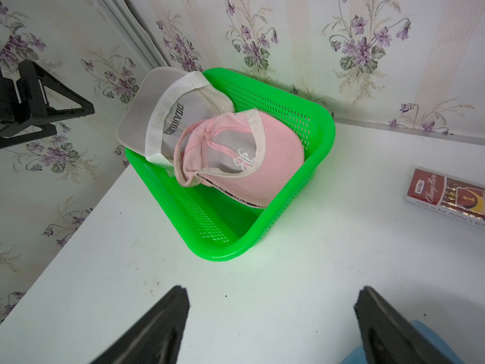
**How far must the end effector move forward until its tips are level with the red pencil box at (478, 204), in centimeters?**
About 16.4 centimeters along the axis.

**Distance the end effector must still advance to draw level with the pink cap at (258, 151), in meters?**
That'd be 0.323 meters.

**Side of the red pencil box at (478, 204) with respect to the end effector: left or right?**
Right for the red pencil box at (478, 204).

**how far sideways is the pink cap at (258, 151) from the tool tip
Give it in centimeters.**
2.2 centimeters left.

